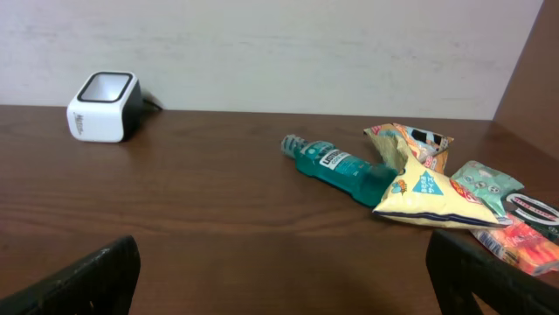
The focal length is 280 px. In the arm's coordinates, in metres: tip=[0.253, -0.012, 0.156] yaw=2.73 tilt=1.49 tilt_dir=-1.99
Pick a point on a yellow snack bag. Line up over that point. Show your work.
Yellow snack bag: pixel (429, 189)
Spot straight below the gripper: below the picture
Error right in the picture ≈ 0.173 m
Error up in the picture ≈ 0.193 m
Picture right, in the arm's axes = (cos(yaw), sin(yaw)) = (cos(2.73), sin(2.73)) = (-0.916, 0.400)
Picture up, in the arm's axes = (-sin(yaw), cos(yaw)) = (-0.400, -0.916)
Move = error right * picture right + error up * picture up = 0.173 * (-0.916, 0.400) + 0.193 * (-0.400, -0.916) = (-0.236, -0.108) m
Target = tip + move = (0.253, -0.012) + (-0.236, -0.108) = (0.017, -0.120) m
Distance to move = sqrt((-0.236)^2 + (-0.108)^2) = 0.260 m
Lined up to begin with (within 0.02 m)? 0.260 >= 0.02, so no
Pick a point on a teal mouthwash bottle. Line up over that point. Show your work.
Teal mouthwash bottle: pixel (340, 166)
Spot straight below the gripper: below the picture
Error right in the picture ≈ 0.090 m
Error up in the picture ≈ 0.269 m
Picture right, in the arm's axes = (cos(yaw), sin(yaw)) = (cos(2.73), sin(2.73)) = (-0.916, 0.400)
Picture up, in the arm's axes = (-sin(yaw), cos(yaw)) = (-0.400, -0.916)
Move = error right * picture right + error up * picture up = 0.090 * (-0.916, 0.400) + 0.269 * (-0.400, -0.916) = (-0.190, -0.210) m
Target = tip + move = (0.253, -0.012) + (-0.190, -0.210) = (0.063, -0.222) m
Distance to move = sqrt((-0.190)^2 + (-0.210)^2) = 0.283 m
Lined up to begin with (within 0.02 m)? 0.283 >= 0.02, so no
